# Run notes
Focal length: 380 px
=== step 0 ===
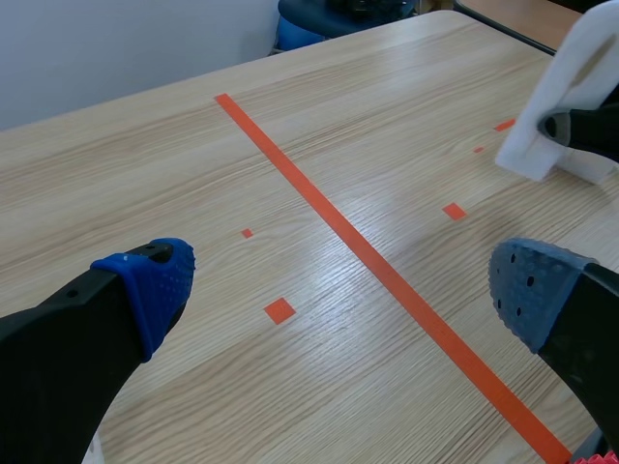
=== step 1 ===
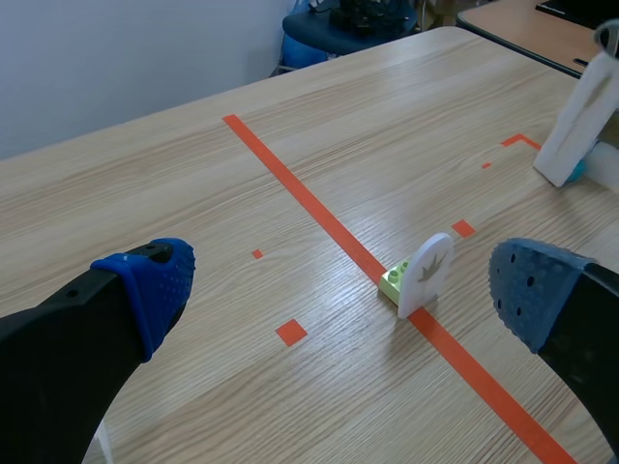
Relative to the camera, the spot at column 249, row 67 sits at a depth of 1520 mm.
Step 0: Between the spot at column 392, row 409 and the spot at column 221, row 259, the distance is 187 mm.
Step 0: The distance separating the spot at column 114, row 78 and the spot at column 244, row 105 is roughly 904 mm.
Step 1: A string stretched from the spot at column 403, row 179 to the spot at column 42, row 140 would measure 982 mm.
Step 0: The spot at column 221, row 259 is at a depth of 343 mm.
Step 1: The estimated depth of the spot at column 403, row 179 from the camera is 430 mm.
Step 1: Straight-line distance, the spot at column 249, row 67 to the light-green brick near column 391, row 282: 1436 mm.
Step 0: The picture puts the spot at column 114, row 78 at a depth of 1142 mm.
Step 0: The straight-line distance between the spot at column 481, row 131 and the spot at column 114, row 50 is 1090 mm.
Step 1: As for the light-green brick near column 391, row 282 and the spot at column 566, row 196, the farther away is the spot at column 566, row 196.
